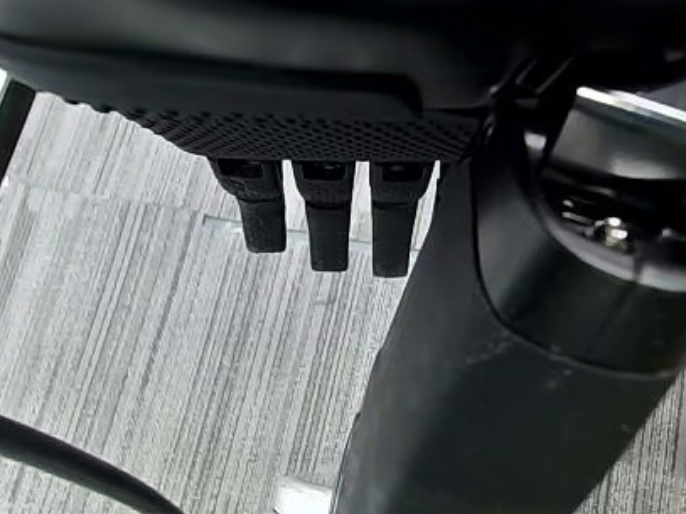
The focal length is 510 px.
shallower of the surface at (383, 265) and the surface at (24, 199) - the surface at (383, 265)
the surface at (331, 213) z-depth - 16.3 cm
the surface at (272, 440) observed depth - 54.3 cm
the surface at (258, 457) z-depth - 54.3 cm
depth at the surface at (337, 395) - 53.9 cm
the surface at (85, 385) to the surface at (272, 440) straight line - 23.3 cm
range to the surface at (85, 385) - 60.7 cm
